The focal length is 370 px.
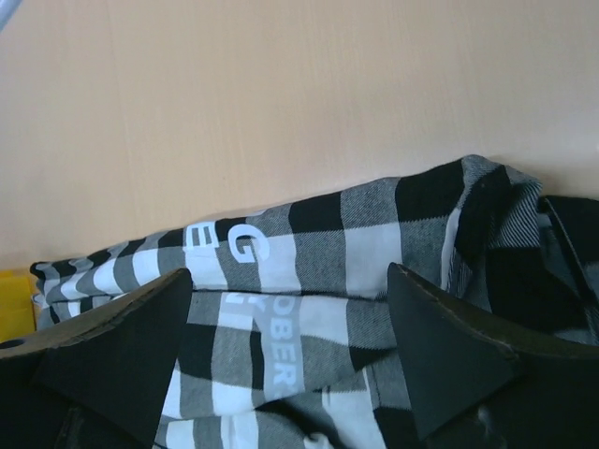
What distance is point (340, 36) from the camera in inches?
8.18

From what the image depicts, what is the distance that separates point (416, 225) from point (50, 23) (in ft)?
1.667

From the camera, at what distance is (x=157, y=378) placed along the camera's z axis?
0.371 feet

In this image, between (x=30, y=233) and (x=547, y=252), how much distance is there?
646mm

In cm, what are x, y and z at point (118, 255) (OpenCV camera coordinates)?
(-17.1, 2.7, 34.5)

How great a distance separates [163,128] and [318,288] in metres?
0.205

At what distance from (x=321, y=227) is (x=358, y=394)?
0.095 meters

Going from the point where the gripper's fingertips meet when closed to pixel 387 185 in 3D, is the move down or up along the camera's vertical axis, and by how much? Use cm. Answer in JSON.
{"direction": "up", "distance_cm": 4.0}

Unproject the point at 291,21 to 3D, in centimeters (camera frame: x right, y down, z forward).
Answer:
(-0.6, -12.7, 22.7)

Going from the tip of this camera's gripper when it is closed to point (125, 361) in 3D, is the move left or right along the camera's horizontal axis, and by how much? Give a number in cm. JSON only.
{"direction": "left", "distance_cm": 3.9}

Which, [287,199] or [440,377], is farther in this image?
[287,199]

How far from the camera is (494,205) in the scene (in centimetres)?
15.6

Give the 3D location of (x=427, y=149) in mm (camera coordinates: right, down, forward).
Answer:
(63, -39, 184)

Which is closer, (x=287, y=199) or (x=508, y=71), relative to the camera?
(x=508, y=71)

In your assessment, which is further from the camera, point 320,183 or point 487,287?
point 320,183

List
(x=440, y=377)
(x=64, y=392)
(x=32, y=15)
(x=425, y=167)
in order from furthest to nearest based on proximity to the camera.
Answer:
(x=32, y=15)
(x=425, y=167)
(x=440, y=377)
(x=64, y=392)

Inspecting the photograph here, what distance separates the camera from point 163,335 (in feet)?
0.384

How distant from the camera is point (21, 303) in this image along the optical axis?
513mm

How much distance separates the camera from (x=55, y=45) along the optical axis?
0.439 m

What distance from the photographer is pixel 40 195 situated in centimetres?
51.3

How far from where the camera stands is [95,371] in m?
0.080

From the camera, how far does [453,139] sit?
0.176 meters

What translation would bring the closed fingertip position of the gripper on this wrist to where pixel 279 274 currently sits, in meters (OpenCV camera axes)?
(-0.008, 0.011, 0.083)

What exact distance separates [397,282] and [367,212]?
2.66 inches

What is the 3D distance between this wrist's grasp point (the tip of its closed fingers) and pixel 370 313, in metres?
0.067

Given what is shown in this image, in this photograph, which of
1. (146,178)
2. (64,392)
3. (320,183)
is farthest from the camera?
(146,178)
